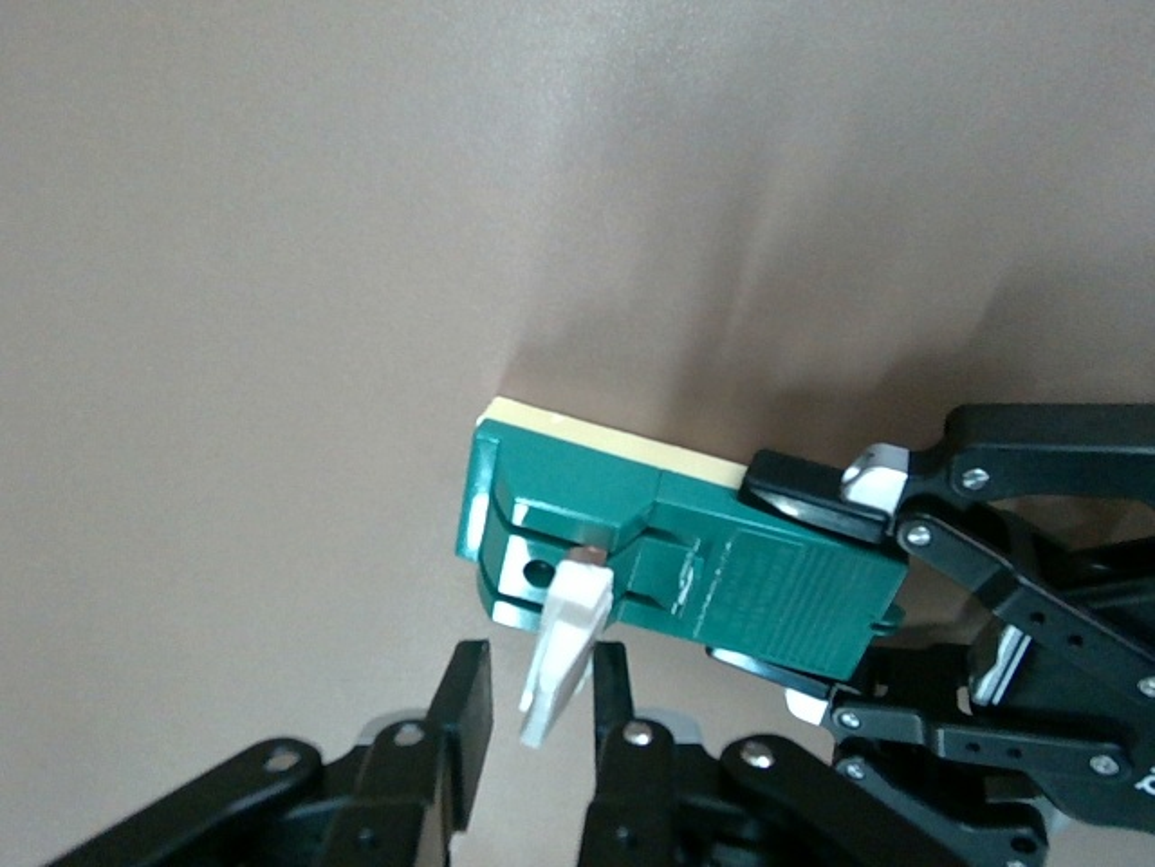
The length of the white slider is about 47 mm.
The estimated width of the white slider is 12 mm.
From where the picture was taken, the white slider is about 151 mm away.
